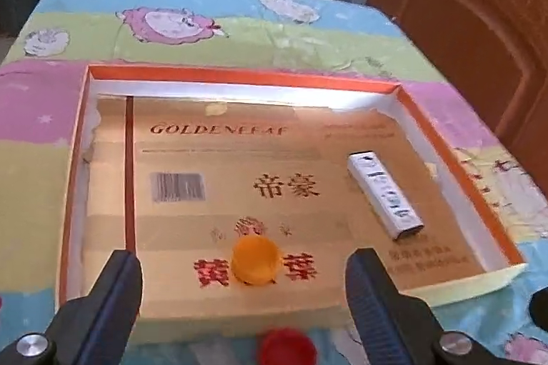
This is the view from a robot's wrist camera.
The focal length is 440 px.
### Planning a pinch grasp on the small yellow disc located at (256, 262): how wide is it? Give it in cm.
around 3.0 cm

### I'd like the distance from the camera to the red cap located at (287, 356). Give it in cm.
around 21.2 cm

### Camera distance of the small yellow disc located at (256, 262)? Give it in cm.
around 25.4 cm

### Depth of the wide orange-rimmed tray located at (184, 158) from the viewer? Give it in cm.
around 32.2 cm

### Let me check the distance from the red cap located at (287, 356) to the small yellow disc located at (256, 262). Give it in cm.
around 6.1 cm

